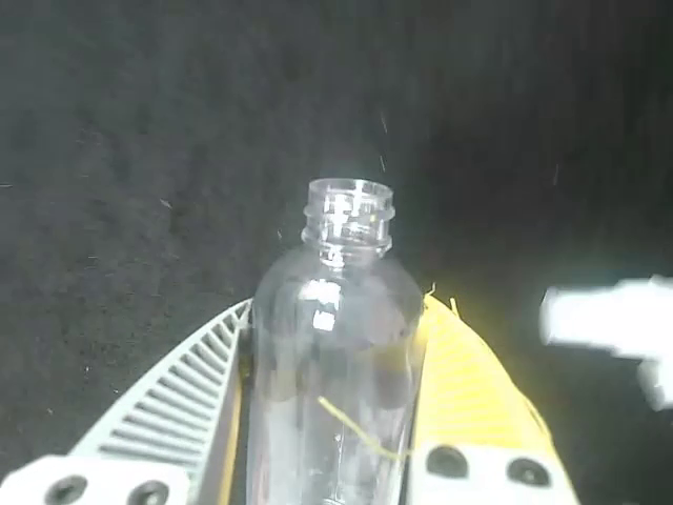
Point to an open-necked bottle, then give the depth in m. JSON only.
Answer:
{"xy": [337, 358], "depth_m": 0.101}

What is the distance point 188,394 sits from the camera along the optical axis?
0.09 m

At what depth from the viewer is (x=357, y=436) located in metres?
0.10

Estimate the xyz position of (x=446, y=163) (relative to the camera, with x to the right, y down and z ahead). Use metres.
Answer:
(0.045, -0.030, 0.175)

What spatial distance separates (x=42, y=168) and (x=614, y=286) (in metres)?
0.23

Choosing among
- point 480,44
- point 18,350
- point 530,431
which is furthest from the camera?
point 18,350

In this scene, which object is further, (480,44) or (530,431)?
(480,44)

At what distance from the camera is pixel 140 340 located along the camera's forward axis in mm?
208

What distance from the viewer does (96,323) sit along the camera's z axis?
0.681 feet

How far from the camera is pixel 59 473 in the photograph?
0.07m

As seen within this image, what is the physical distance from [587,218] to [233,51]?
141 millimetres

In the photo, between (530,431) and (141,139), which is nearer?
(530,431)

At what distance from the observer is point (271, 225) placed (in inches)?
7.38

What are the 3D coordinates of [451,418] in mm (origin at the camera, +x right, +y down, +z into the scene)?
(24, 33, 91)

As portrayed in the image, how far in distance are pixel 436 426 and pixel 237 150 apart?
0.13m

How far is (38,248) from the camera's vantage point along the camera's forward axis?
20.1 centimetres

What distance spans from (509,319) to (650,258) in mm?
55

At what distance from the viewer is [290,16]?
6.52 inches
